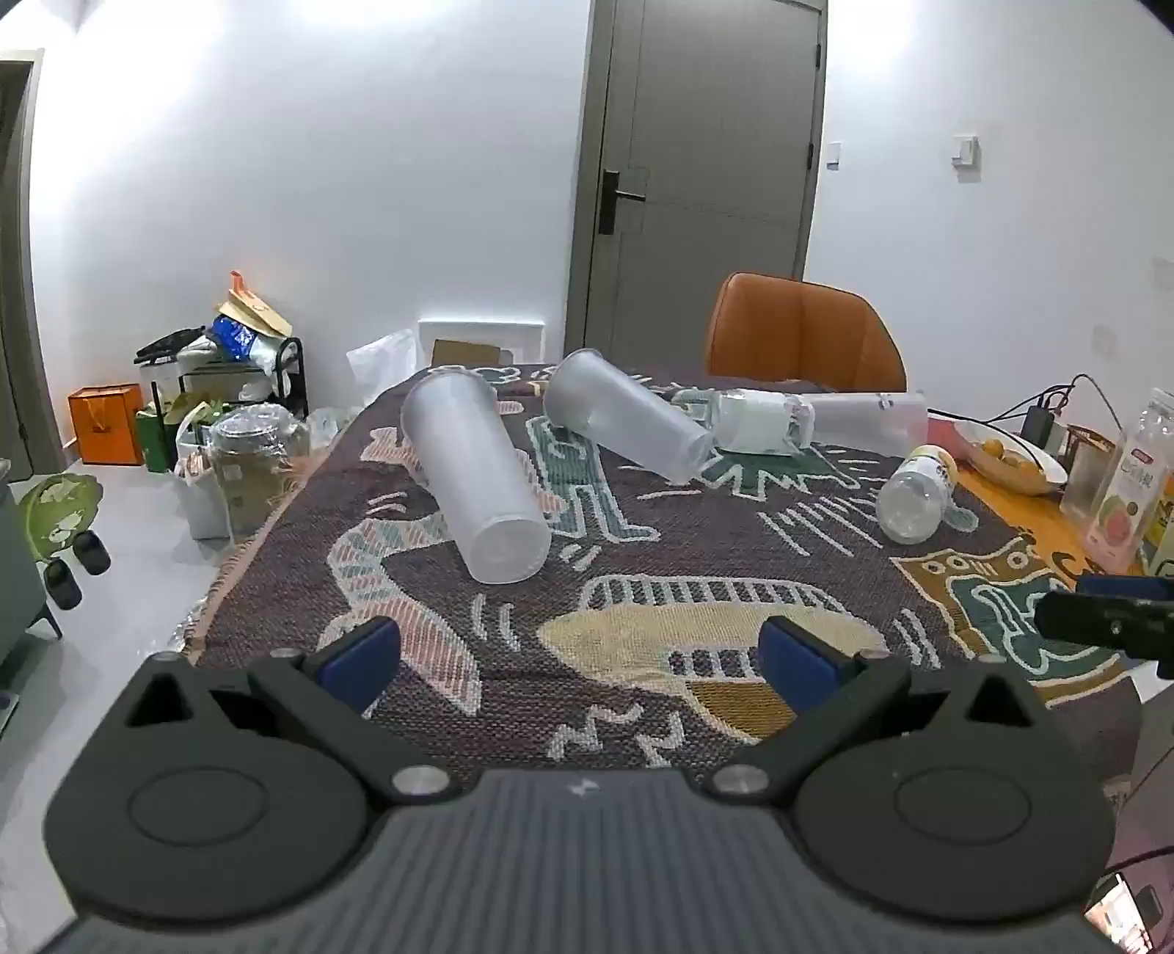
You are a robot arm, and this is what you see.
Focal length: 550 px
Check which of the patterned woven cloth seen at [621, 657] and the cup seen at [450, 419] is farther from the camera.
the cup
